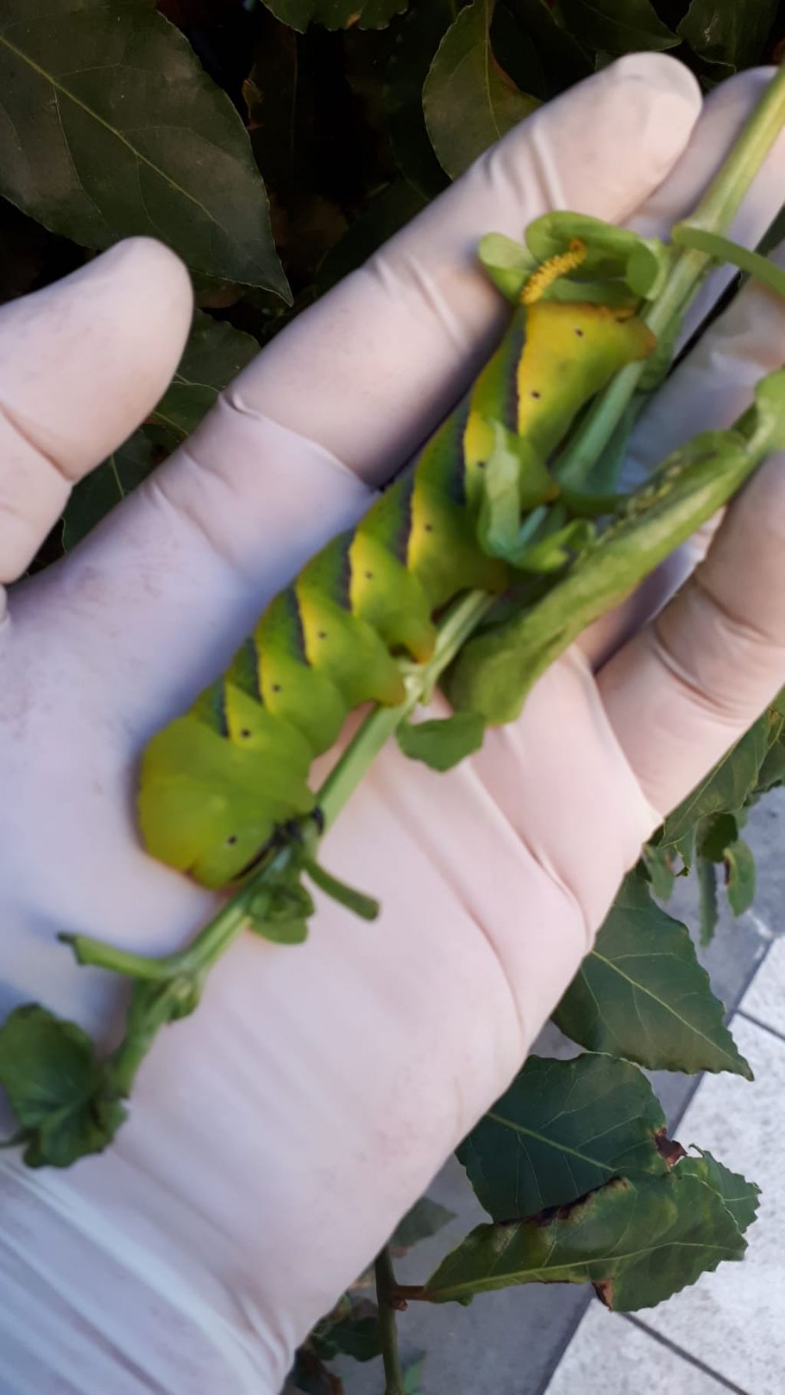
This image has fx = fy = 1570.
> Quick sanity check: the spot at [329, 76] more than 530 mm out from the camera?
No
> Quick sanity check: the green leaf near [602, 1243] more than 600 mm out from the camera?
No
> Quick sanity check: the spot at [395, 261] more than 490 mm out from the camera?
No
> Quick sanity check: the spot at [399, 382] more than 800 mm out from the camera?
No
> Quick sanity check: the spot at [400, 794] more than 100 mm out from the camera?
Yes
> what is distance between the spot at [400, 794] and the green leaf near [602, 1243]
0.114 m
